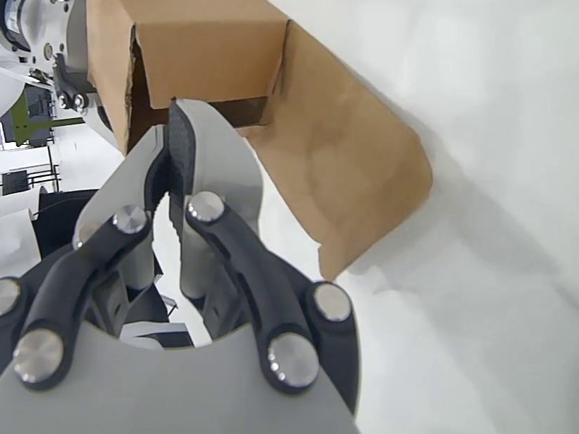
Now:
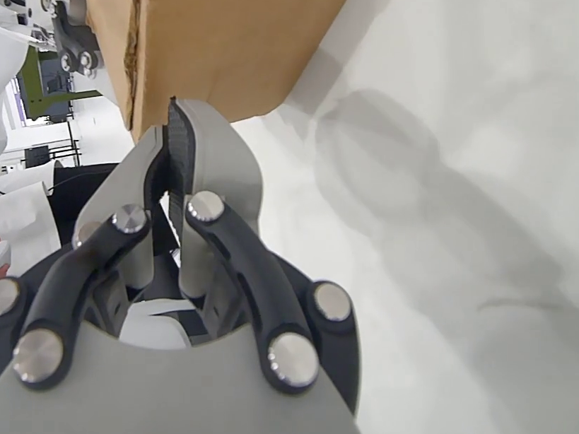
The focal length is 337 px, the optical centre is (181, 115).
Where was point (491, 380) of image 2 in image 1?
[388, 345]
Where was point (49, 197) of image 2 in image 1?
[33, 222]
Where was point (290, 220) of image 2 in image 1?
hidden
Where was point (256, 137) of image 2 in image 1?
hidden
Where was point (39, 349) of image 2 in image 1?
on the gripper
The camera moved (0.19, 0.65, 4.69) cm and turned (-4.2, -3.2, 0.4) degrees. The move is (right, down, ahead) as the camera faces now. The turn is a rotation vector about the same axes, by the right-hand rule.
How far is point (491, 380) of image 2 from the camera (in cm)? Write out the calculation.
Same point in image 1: (388, 345)
Lens distortion: too large to triangulate
Estimated depth ≈ 9.0 cm
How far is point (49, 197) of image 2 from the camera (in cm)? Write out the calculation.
Same point in image 1: (33, 222)
Lens distortion: small
With the camera's turn undone = (33, 222) rotated by (4.2, 3.2, -0.4) degrees = (58, 194)
Shift in x = 58 - 49 = 9 px, too small to triangulate
Estimated depth ≈ 83.5 cm
